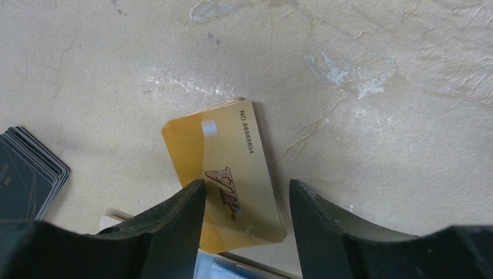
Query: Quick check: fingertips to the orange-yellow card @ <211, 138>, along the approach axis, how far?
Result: ~0.8 inches
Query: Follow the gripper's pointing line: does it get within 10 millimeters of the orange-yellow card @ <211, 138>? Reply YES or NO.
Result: NO
